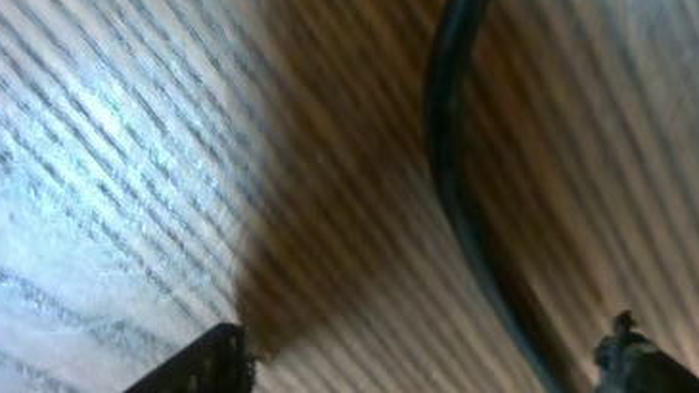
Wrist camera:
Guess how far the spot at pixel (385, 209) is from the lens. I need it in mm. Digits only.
91
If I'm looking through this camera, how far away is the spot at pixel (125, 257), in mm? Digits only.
98
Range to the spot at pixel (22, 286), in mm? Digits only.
102
